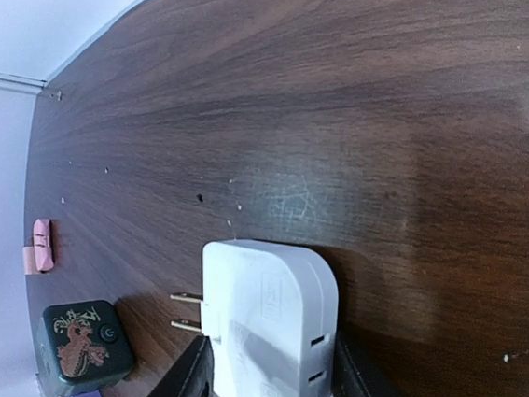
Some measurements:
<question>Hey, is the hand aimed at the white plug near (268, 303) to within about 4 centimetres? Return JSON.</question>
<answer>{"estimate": true}</answer>
